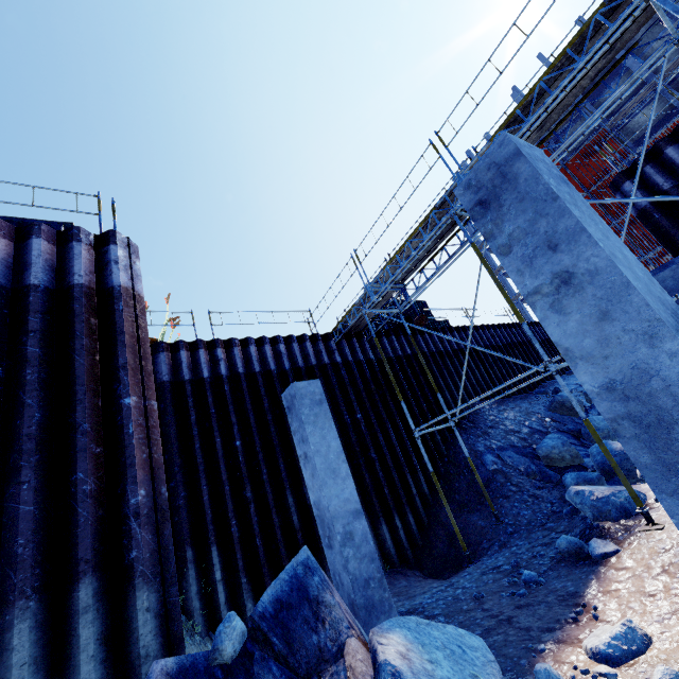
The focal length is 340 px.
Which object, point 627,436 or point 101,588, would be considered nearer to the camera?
point 627,436

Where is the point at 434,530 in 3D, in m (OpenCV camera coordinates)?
(2.81, 5.66, 10.03)

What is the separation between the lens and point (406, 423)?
12.1 m

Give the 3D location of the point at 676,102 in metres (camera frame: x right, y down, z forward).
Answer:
(28.06, -19.75, 28.28)

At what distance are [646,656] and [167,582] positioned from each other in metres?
5.10

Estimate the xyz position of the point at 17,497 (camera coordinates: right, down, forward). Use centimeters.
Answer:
(-357, 174, 376)

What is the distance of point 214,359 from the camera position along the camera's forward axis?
1003cm

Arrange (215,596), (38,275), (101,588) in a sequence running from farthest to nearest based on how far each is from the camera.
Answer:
(215,596) > (38,275) > (101,588)

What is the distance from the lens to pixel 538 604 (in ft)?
16.1

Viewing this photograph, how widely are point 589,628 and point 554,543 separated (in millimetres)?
3120

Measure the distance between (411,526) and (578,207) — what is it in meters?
9.96

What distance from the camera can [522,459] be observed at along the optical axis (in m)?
10.9

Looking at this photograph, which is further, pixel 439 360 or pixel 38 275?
pixel 439 360

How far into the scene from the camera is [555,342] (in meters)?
2.56

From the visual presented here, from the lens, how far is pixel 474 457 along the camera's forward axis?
11.5 meters

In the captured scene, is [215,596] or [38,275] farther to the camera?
[215,596]

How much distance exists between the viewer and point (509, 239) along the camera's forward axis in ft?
9.21

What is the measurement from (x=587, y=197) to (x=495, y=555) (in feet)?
120

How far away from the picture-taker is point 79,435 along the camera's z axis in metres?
4.27

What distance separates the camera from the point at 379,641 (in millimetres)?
2873

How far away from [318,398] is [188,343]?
5.39 meters

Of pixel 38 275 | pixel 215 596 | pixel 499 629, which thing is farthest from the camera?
pixel 215 596

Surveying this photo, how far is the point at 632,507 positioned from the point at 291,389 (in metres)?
6.48
